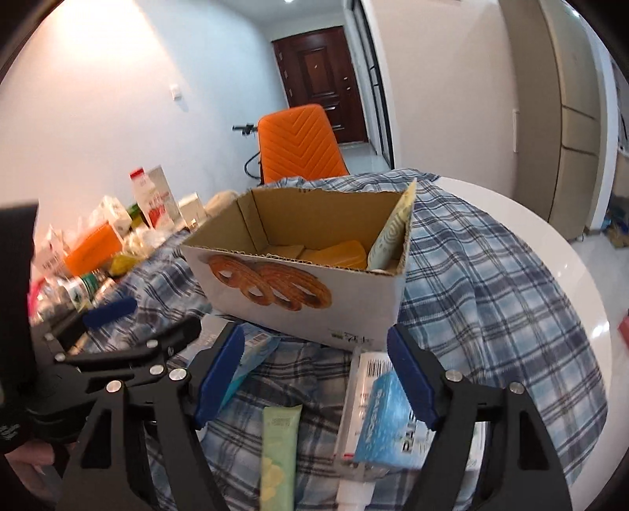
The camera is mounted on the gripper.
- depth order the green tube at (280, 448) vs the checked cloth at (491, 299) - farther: checked cloth
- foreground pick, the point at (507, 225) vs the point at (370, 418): point at (370, 418)
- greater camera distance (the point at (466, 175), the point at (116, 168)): point at (466, 175)
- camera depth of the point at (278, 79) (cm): 296
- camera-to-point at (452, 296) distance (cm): 21
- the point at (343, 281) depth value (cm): 15
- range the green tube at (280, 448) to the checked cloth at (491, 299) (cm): 24
